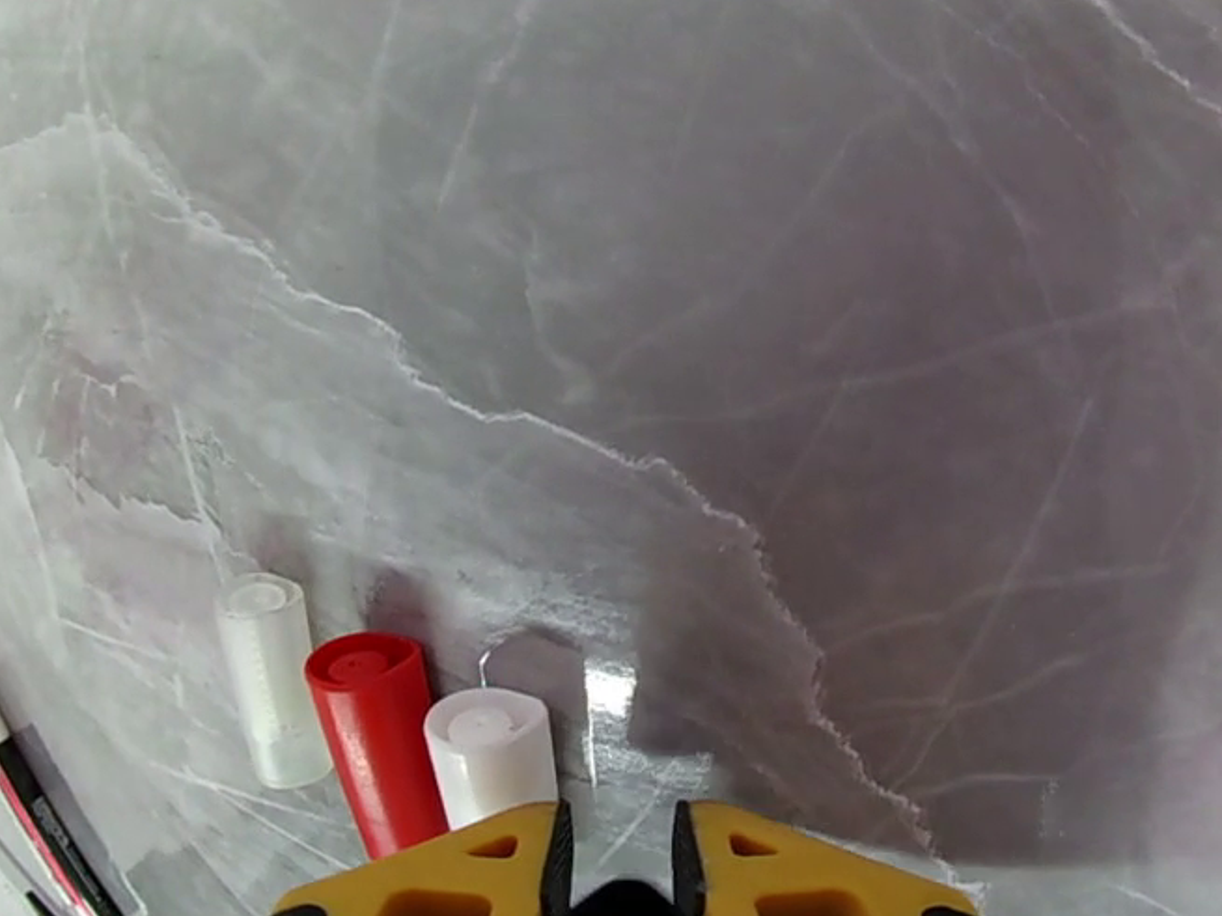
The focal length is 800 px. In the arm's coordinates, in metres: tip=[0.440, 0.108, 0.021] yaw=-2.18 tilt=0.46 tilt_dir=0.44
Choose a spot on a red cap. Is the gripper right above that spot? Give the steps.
Red cap: at (366, 676)
Spot straight below the gripper: (667, 782)
Error right in the picture ≈ -0.041 m
Error up in the picture ≈ 0.013 m
Picture right, in the arm's axes = (cos(yaw), sin(yaw)) = (cos(-2.18), sin(-2.18)) = (-0.572, -0.820)
Picture up, in the arm's axes = (-sin(yaw), cos(yaw)) = (0.820, -0.572)
Move = error right · picture right + error up · picture up = -0.041 · (-0.572, -0.820) + 0.013 · (0.820, -0.572) = (0.034, 0.026) m
Goal = tip + move = (0.440, 0.108) + (0.034, 0.026) = (0.474, 0.134) m
Distance to move = √(0.034² + 0.026²) = 0.043 m
Lined up (within 0.02 m)? 0.043 ≥ 0.02, so no
